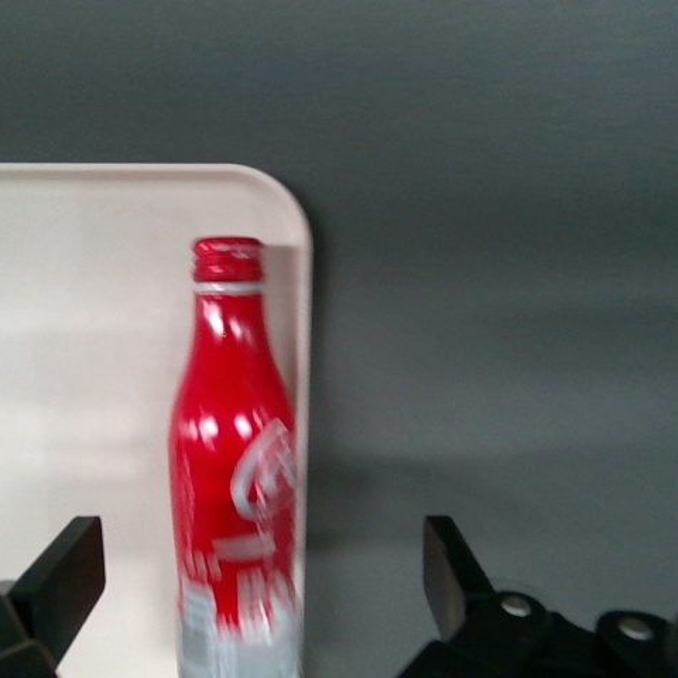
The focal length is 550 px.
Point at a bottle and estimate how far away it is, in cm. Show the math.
Position in the image: (236, 438)
Endpoints: (170, 460), (296, 455)
Apparent span = sqrt((296 - 170)^2 + (460 - 455)^2) = 126 px
True span: about 5.1 cm
Depth = focal length * true span / apparent span = 550 * 5.1 / 126 = 22.3 cm
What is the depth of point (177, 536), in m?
0.228
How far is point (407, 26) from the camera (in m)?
0.240
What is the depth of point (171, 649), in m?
0.276
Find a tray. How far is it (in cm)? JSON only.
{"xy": [4, 353], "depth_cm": 26.4}
